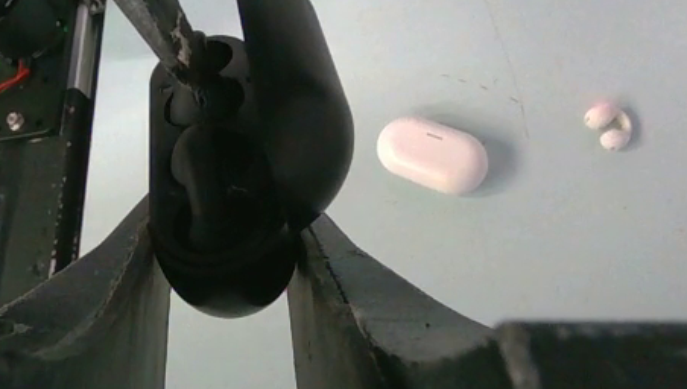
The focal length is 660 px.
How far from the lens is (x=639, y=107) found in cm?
41.8

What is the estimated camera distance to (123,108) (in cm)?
48.8

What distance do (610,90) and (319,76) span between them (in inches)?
13.86

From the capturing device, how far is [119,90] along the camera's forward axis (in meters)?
0.50

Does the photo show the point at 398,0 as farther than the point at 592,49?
Yes

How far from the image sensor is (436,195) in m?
0.42

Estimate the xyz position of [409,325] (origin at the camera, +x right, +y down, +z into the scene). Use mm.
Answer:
(6, 14, 72)

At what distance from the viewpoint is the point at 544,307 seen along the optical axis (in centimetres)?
38.9

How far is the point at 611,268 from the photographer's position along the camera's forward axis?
0.39m

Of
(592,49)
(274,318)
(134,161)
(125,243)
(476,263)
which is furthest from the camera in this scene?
(134,161)

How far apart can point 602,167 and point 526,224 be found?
0.180ft

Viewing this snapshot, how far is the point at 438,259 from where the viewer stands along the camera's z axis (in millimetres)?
407

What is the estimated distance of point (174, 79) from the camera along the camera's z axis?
12.1 centimetres

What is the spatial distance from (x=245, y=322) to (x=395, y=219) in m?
0.34

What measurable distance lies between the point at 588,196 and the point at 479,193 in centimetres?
5.9

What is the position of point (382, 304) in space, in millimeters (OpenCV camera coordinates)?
(4, 14, 87)

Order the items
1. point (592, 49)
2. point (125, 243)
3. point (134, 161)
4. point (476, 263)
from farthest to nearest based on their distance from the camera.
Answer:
point (134, 161) > point (592, 49) > point (476, 263) > point (125, 243)

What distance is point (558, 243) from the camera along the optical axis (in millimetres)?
399

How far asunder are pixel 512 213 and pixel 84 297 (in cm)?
35.1

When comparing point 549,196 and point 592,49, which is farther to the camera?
point 592,49

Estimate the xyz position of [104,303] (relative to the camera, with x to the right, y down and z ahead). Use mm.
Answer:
(-31, 14, 81)

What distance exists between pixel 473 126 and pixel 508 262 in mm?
88

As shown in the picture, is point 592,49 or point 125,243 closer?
point 125,243
